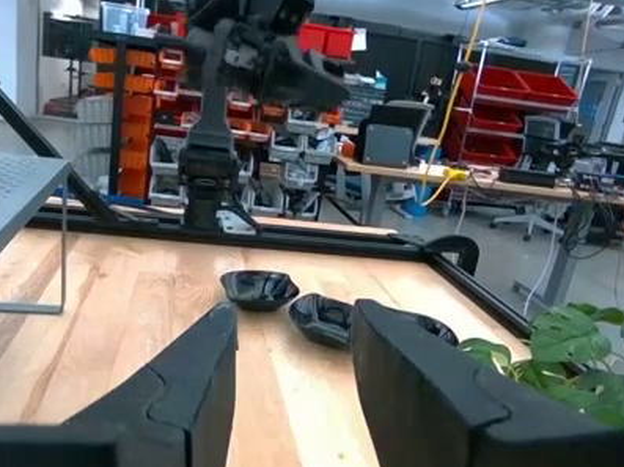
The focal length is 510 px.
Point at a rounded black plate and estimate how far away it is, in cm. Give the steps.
Position in the image: (261, 291)
Opposite edges: (225, 290), (297, 290)
Apparent size = 297 − 225 = 72 px
True size ≈ 8.3 cm
Distance from the camera = focal length × true size ÷ apparent size = 510 × 8.3 ÷ 72 = 58.8 cm
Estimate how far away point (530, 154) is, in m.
3.382
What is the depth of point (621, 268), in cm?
337.6
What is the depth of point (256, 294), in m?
0.568
